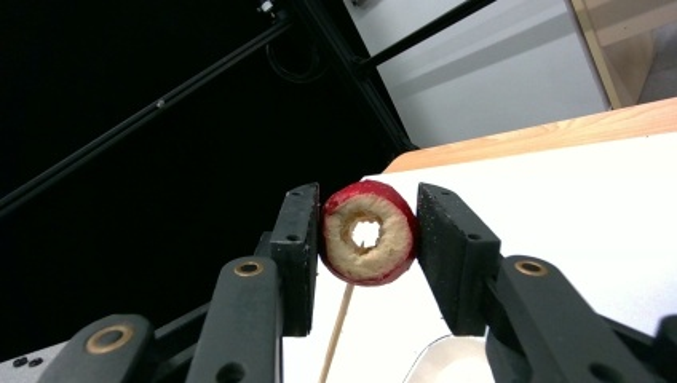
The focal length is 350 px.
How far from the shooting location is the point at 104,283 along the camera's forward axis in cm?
104.0

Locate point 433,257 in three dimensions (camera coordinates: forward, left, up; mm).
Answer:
(86, -24, -17)

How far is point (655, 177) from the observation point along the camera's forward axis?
263 millimetres

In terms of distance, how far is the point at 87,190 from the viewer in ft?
3.32

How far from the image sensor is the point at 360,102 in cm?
145.2

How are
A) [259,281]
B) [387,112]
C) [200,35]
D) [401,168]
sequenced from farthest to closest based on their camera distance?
[387,112]
[200,35]
[401,168]
[259,281]

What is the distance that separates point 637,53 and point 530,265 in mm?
1669

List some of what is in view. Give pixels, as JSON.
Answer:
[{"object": "red fruit ring", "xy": [368, 233]}]

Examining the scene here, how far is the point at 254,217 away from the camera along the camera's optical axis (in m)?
1.28

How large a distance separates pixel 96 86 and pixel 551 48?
1.54 metres

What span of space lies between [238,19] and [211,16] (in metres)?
0.10

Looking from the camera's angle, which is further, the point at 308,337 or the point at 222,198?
the point at 222,198

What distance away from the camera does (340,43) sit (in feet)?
4.47

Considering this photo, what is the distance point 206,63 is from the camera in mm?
1190

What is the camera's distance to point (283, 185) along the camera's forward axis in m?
1.35

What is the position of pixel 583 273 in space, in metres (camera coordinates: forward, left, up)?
(0.237, -0.169, -0.057)

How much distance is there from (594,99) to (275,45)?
1.22 metres

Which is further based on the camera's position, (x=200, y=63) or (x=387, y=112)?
(x=387, y=112)
